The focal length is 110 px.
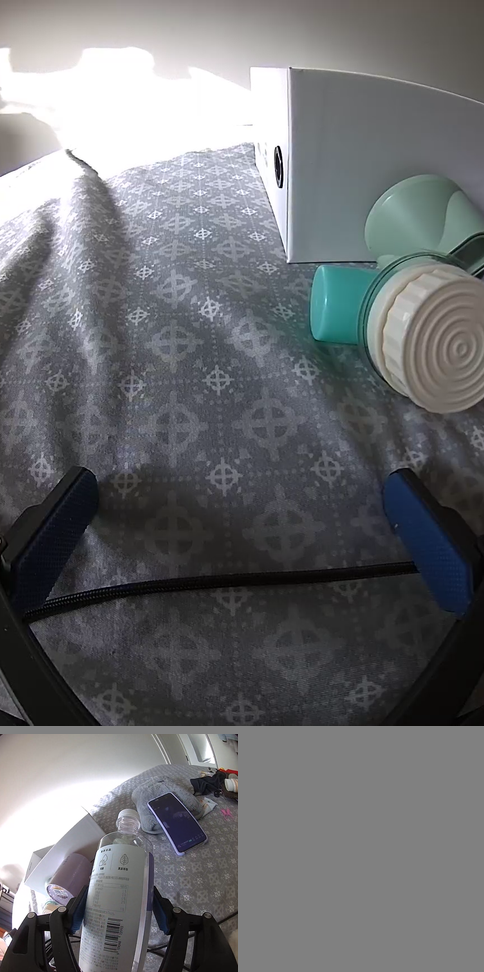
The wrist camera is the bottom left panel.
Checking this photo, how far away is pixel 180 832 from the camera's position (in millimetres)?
212

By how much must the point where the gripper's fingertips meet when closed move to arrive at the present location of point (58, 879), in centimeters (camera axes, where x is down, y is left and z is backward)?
(0.8, 11.7, -6.4)

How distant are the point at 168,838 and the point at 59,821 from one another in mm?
1129

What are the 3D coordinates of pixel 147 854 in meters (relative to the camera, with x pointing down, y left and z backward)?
(0.001, -0.026, -0.101)

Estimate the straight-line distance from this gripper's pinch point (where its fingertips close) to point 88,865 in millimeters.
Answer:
160

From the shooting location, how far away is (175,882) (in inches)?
6.93

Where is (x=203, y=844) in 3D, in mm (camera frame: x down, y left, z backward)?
(-20, -174, -186)

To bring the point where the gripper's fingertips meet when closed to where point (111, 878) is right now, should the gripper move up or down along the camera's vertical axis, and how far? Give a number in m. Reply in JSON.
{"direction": "up", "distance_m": 0.023}

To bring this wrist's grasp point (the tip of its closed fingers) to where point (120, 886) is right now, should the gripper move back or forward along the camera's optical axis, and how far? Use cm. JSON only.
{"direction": "back", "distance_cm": 4.7}

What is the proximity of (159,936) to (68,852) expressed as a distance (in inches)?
10.90

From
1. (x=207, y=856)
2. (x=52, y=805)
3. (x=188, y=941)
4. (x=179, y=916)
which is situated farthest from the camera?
(x=52, y=805)

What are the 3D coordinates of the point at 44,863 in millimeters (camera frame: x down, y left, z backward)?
(26, 198, -252)

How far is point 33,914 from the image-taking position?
0.191 ft

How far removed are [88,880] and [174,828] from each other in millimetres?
228

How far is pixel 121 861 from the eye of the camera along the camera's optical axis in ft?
0.294

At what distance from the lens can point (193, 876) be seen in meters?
0.163

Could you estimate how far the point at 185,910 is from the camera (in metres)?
0.138

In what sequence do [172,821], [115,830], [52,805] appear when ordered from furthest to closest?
1. [52,805]
2. [115,830]
3. [172,821]

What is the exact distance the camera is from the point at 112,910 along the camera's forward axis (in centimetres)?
7.4

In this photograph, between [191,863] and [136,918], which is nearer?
[136,918]

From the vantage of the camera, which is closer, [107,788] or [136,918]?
[136,918]

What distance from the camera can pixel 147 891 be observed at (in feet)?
0.282

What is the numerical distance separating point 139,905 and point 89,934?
4.8 cm

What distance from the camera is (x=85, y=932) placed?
2.94 inches

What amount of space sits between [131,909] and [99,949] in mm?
41

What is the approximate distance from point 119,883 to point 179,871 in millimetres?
151
